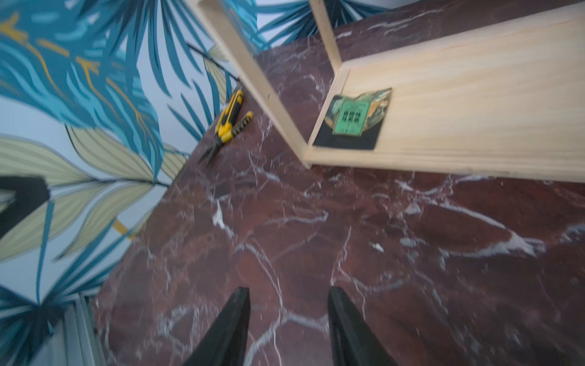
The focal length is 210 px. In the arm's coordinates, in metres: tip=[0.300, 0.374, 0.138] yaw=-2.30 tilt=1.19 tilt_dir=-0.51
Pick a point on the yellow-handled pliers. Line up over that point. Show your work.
Yellow-handled pliers: at (228, 128)
Where the gripper would land: (355, 325)
Gap right in the image ≈ -0.204 m
Gap up in the image ≈ 0.346 m
Image right, in the arm's axes = (cos(yaw), sin(yaw)) = (cos(-2.30), sin(-2.30)) = (-0.666, -0.746)
Image up, in the arm's axes = (-sin(yaw), cos(yaw)) = (0.746, -0.666)
Move = gap right × image right + gap up × image up = -0.204 × (-0.666, -0.746) + 0.346 × (0.746, -0.666) = (0.394, -0.078) m
Target = tip + move = (0.300, 0.374) + (0.394, -0.078) = (0.694, 0.296) m
Length of the move = √(0.394² + (-0.078)²) = 0.402 m
Lined up before moving (within 0.02 m)? 0.402 ≥ 0.02, so no
